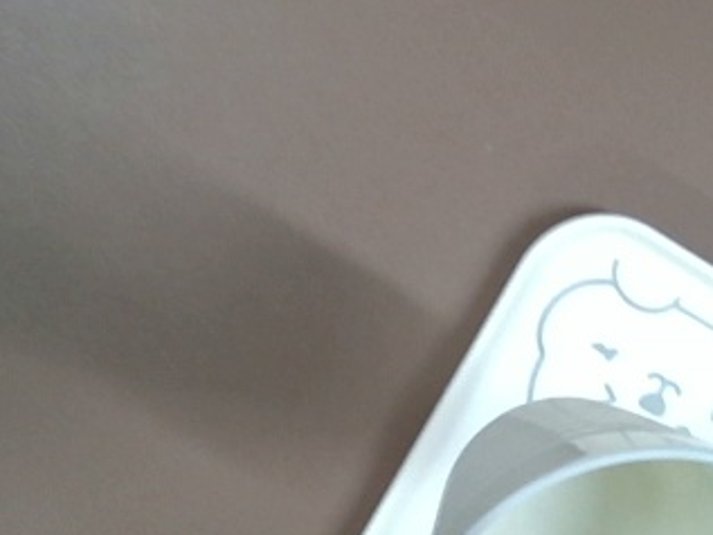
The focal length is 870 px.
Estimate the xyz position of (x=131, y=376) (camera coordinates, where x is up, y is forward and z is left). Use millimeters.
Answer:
(-37, 305, 75)

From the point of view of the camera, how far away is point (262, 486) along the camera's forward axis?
306 mm

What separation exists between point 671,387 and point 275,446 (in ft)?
0.465

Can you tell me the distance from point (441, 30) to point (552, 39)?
0.126 ft

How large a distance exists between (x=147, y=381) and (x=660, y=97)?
20.3cm

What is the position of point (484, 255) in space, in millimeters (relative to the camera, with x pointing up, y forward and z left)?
(4, 303, -45)

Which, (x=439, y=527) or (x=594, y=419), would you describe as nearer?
(x=439, y=527)

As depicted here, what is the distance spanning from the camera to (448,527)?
0.486ft

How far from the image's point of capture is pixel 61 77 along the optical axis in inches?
11.88

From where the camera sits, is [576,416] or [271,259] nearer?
[576,416]

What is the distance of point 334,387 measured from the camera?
12.00 inches

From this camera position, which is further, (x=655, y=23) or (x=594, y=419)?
(x=655, y=23)

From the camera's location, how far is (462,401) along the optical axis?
30.1cm

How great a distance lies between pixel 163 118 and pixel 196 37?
0.029 metres

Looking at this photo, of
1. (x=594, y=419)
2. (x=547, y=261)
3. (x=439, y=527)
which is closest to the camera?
(x=439, y=527)

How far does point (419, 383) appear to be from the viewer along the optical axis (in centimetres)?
30.5

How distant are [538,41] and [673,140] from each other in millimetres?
59

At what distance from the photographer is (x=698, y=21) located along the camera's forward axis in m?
0.300

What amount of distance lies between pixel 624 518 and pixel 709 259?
0.140m

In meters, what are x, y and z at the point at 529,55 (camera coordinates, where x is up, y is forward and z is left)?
(0.074, 0.301, -0.060)

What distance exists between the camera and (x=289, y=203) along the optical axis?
0.303 metres

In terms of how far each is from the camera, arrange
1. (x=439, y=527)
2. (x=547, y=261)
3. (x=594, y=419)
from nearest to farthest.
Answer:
(x=439, y=527)
(x=594, y=419)
(x=547, y=261)

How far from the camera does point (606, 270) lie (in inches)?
11.76
